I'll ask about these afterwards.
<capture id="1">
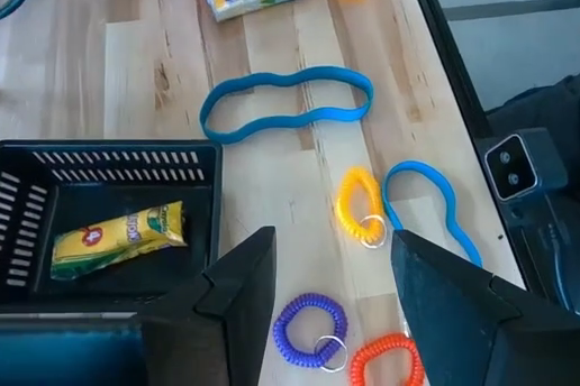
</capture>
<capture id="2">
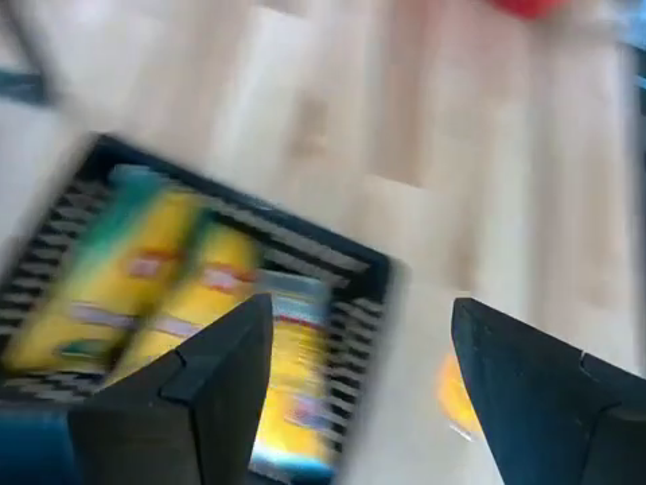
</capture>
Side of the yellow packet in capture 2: left.
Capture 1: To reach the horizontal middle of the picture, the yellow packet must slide right.
